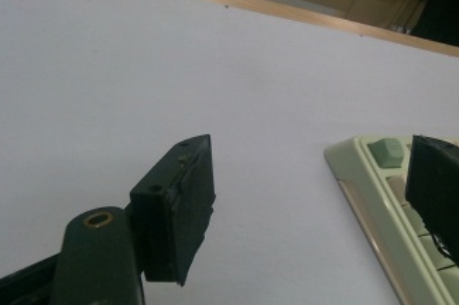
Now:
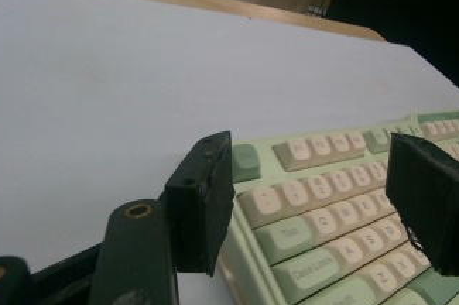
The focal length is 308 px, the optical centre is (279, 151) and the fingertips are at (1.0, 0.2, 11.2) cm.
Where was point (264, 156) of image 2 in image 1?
[405, 149]
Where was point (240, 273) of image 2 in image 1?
[392, 239]
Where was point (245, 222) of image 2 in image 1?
[394, 199]
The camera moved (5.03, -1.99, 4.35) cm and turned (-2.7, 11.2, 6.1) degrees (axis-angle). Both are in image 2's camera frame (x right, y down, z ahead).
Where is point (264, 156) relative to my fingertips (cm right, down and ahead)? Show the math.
Same point in image 1: (405, 149)
Lens distortion: small
Without the rotation = (405, 149) rotated by (2.7, -11.2, -6.1) degrees = (338, 125)
Parallax in x = 338 - 264 = 74 px
Pixels from centre = 338 - 279 = 59 px
Depth = (focal length * move right - pixels from centre * move ahead) / parallax = (308 * 5.03 - 59 * 4.35) / 74 = (1549.24 - 256.65) / 74 = 1292.59 / 74 = 17.5 cm
Right of the camera = (x - centre x) * depth / focal length = (264 - 279) * 17.5 / 308 = -0.9 cm
Down from the camera = (y - centre y) * depth / focal length = (156 - 151) * 17.5 / 308 = 0.3 cm
Offset = (right, down, depth) - fingertips = (-0.9, 0.3, 17.5) - (1.0, 0.2, 11.2) = (-1.9, 0.1, 6.3) cm
Between the fingers? no
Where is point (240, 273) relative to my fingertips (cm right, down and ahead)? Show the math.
Same point in image 1: (392, 239)
Lens distortion: small
Without the rotation = (392, 239) rotated by (2.7, -11.2, -6.1) degrees = (334, 211)
Parallax in x = 334 - 240 = 94 px
Pixels from centre = 334 - 279 = 55 px
Depth = (focal length * move right - pixels from centre * move ahead) / parallax = (308 * 5.03 - 55 * 4.35) / 94 = (1549.24 - 239.25) / 94 = 1309.99 / 94 = 13.9 cm
Right of the camera = (x - centre x) * depth / focal length = (240 - 279) * 13.9 / 308 = -1.8 cm
Down from the camera = (y - centre y) * depth / focal length = (273 - 151) * 13.9 / 308 = 5.5 cm
Offset = (right, down, depth) - fingertips = (-1.8, 5.5, 13.9) - (1.0, 0.2, 11.2) = (-2.8, 5.3, 2.7) cm
Between the fingers? no
